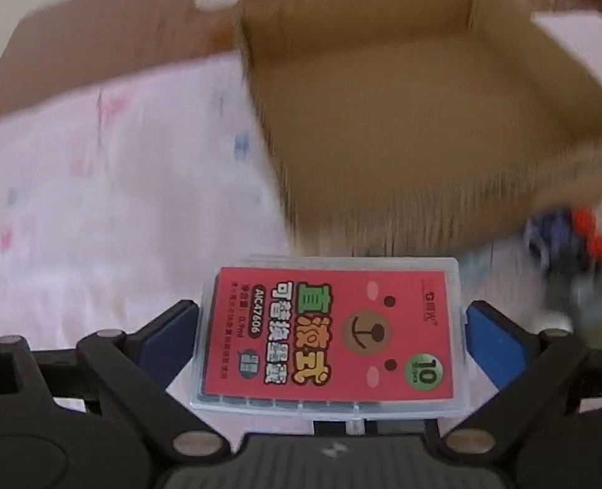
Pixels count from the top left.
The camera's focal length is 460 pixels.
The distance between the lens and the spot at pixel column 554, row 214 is 28 cm.
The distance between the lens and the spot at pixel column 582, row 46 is 42 cm.
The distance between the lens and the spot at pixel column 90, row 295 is 30 cm.
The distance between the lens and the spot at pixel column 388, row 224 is 24 cm.
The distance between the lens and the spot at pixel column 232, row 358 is 14 cm.
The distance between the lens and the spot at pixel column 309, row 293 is 15 cm.
